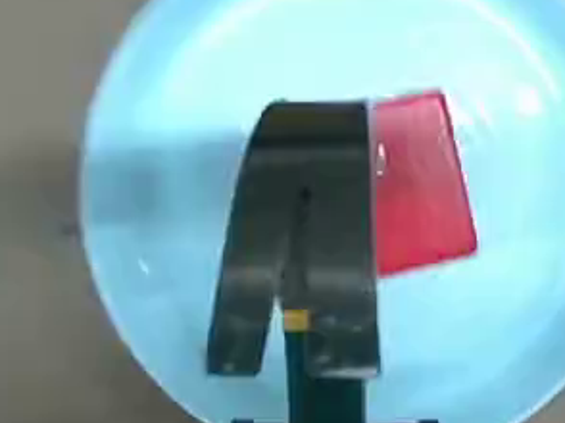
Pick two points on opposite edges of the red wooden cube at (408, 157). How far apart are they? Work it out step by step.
Physical size: about 5.1 cm
Endpoints: (396, 97), (430, 266)
Size in the image = sqrt((430 - 396)^2 + (266 - 97)^2) = 172 px
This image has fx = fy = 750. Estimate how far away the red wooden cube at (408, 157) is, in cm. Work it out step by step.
Distance from the camera = focal length * physical size / size in the image = 750 * 5.1 / 172 = 22.2 cm
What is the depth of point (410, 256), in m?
0.221
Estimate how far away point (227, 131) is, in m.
0.258
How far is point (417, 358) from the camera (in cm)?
27.2
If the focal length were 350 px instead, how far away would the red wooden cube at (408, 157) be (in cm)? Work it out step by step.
Distance from the camera = focal length * physical size / size in the image = 350 * 5.1 / 172 = 10.4 cm
